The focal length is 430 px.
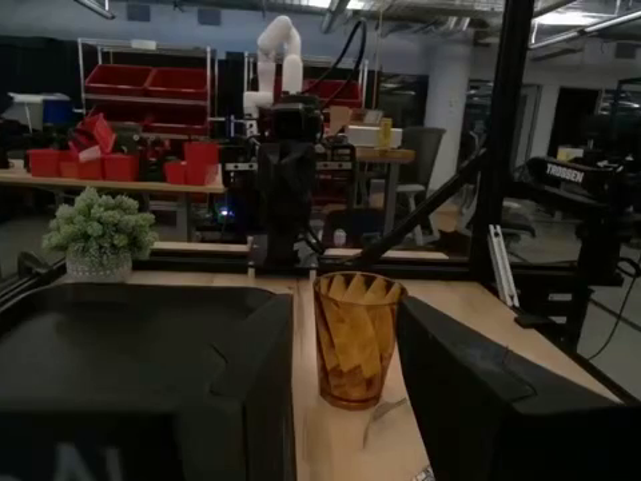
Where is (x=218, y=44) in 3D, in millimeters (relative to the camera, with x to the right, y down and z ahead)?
(-1071, -2044, 4503)

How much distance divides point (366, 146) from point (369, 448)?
7.006ft

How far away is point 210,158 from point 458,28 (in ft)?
12.852

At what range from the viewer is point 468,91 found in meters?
5.078

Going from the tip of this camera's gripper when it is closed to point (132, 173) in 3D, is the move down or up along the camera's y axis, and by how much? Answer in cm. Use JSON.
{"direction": "up", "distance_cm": 36.3}

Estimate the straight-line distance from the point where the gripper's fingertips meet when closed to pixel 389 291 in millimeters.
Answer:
319

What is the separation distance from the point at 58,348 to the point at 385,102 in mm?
5039

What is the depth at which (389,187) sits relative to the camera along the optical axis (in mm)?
2442

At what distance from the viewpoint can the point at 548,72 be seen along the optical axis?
16.250ft

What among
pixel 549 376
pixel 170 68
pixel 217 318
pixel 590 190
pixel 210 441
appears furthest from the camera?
pixel 170 68

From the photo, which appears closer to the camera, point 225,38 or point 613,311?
point 613,311

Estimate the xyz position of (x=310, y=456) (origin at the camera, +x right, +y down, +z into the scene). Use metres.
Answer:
(-0.008, 0.175, 0.347)

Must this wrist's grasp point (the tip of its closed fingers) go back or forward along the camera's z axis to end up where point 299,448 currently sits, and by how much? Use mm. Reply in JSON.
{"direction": "forward", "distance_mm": 246}

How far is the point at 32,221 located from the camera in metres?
3.841

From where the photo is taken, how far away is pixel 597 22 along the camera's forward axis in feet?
15.639

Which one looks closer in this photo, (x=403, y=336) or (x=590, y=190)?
(x=403, y=336)

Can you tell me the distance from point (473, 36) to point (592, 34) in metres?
1.284

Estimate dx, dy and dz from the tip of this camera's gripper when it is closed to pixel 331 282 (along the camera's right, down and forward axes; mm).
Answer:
(3, 22, 322)

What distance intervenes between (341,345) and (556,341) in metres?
0.363

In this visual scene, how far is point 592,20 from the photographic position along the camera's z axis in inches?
188.02

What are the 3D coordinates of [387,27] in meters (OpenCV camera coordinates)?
(0.765, -2.425, 4.939)

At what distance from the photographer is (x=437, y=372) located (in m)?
0.080

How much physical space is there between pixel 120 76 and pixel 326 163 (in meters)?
4.265

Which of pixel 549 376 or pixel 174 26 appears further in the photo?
pixel 174 26

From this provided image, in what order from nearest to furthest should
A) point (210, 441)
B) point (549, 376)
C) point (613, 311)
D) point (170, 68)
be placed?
point (210, 441) → point (549, 376) → point (613, 311) → point (170, 68)

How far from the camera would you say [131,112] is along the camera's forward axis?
163.80 inches

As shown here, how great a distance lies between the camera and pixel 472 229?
2.638ft
